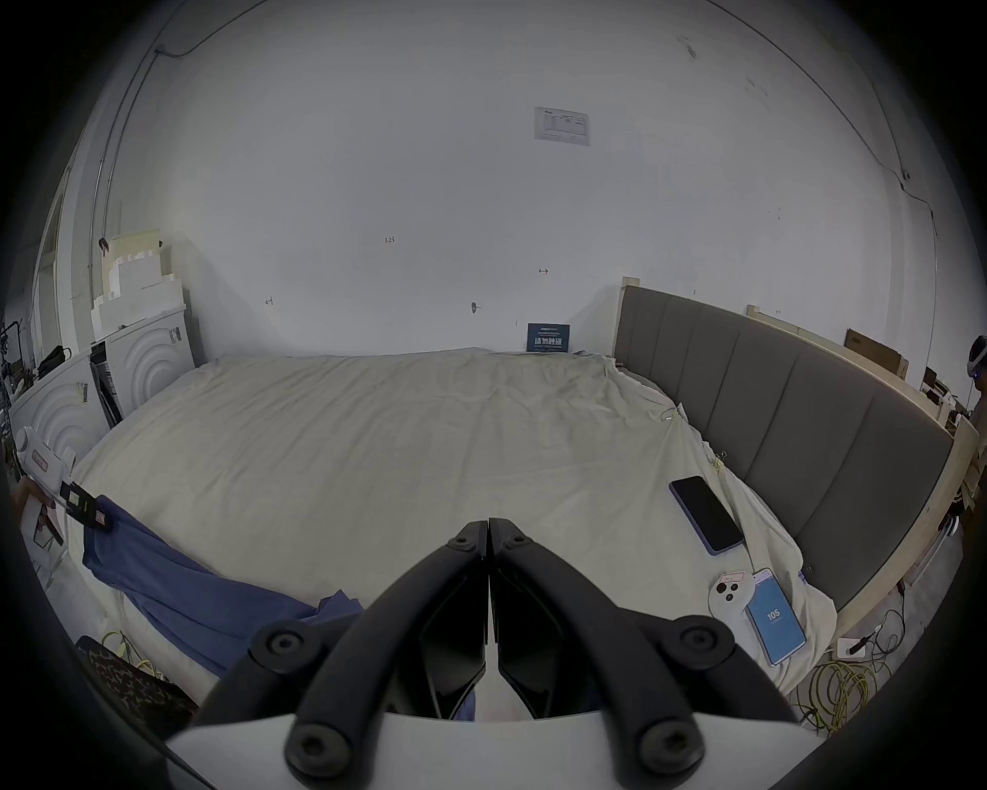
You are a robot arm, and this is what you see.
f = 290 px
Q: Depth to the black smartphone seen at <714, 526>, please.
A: 13.9 inches
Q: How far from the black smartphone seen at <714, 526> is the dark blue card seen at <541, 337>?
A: 38.1 inches
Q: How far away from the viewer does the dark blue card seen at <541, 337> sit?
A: 47.0 inches
